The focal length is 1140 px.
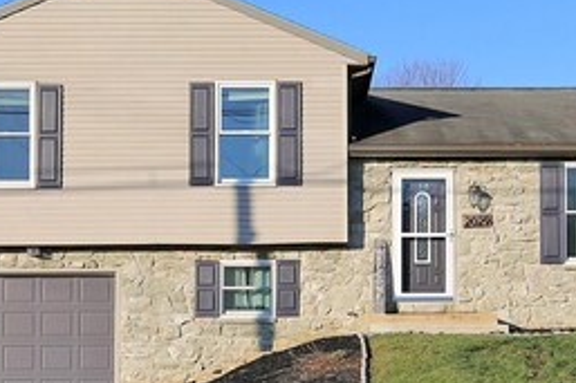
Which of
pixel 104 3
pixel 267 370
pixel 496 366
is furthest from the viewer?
pixel 104 3

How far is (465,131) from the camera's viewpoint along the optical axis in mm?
19116

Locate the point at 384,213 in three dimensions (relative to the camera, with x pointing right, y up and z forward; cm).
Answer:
(157, -37, 1856)

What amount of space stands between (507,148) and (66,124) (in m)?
7.09

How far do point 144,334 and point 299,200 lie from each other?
3306 mm

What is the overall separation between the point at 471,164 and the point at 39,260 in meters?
7.21

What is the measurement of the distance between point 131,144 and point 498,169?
5957 mm

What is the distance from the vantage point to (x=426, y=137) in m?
18.7

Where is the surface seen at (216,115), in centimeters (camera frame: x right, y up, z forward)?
(-114, 120, 1846)

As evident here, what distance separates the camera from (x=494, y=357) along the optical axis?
45.4 ft

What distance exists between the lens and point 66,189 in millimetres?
18443

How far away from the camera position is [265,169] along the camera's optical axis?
60.4 feet

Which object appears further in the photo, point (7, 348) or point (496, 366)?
point (7, 348)

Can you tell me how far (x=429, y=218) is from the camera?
1870 cm

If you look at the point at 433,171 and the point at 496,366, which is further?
the point at 433,171

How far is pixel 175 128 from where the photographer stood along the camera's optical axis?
18430 mm

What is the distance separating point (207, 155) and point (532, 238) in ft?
17.8

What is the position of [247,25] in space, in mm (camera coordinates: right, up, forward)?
(-641, 2646, 18711)

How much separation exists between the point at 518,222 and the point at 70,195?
23.8 ft

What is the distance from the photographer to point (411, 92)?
22.6m

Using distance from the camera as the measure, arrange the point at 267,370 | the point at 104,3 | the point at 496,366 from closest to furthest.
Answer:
the point at 496,366
the point at 267,370
the point at 104,3

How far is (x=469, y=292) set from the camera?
60.3 feet

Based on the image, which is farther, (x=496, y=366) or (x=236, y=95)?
(x=236, y=95)
